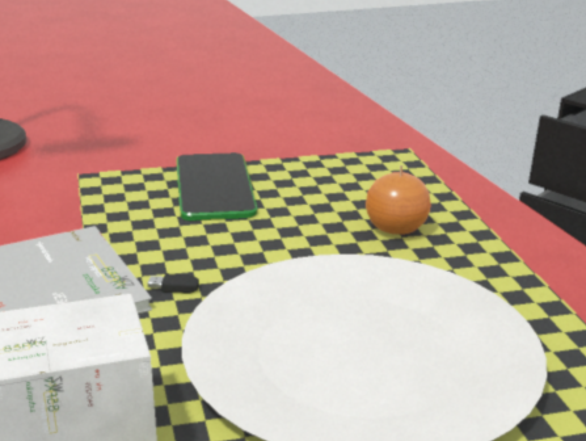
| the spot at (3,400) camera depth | 468 millimetres |
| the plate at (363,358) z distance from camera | 616 millimetres |
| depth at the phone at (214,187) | 874 millimetres |
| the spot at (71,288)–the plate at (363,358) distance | 244 millimetres |
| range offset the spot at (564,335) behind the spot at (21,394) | 187 millimetres |
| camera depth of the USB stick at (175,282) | 696 millimetres |
